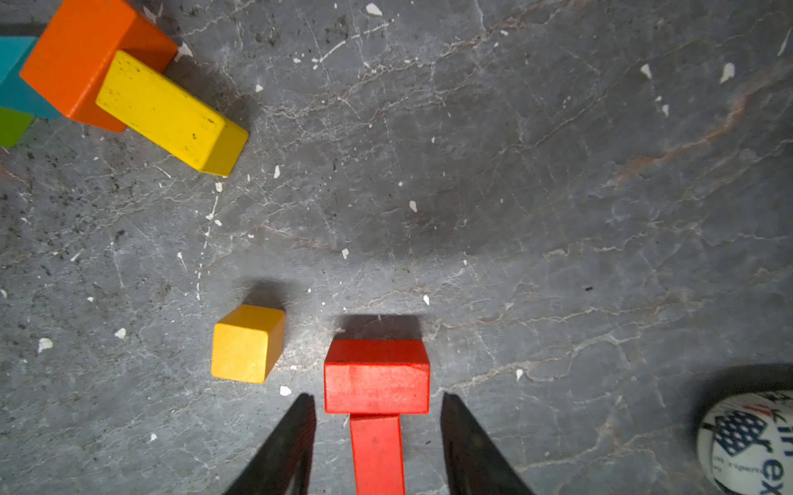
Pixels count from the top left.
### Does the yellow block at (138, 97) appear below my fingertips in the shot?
No.

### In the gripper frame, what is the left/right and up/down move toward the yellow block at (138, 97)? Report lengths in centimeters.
You'd move 12.1 cm left and 8.9 cm up.

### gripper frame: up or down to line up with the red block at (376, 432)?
It's down.

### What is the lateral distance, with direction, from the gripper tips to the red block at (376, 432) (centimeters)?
It's 0.6 cm left.

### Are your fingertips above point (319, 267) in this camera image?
No.

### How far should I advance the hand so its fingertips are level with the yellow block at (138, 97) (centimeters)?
The yellow block at (138, 97) is 8.7 cm ahead.

